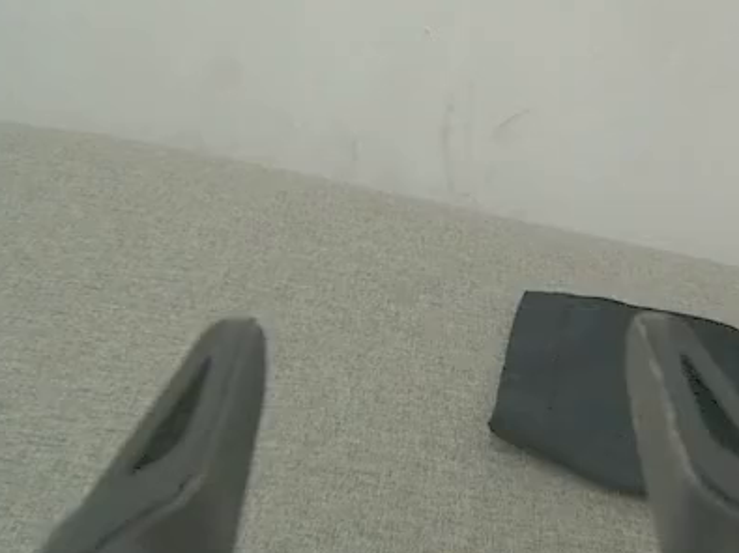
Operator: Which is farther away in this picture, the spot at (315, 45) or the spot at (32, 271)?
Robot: spot at (315, 45)
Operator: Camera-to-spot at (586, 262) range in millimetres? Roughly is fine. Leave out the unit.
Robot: 414
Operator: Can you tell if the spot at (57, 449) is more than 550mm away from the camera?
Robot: No
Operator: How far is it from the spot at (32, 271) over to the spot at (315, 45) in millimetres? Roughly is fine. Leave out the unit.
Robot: 272
